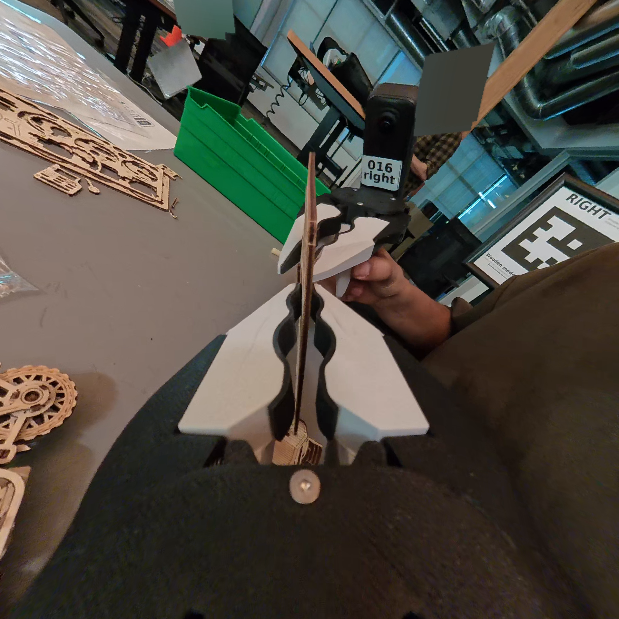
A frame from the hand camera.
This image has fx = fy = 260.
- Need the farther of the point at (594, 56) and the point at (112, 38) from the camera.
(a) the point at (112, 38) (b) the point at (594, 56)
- a
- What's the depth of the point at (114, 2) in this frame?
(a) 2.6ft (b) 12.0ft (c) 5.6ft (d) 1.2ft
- b
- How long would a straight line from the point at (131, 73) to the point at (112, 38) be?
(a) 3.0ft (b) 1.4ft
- a
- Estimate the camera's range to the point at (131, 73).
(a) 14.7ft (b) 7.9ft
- b
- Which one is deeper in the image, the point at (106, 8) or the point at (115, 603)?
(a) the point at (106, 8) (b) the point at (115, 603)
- a
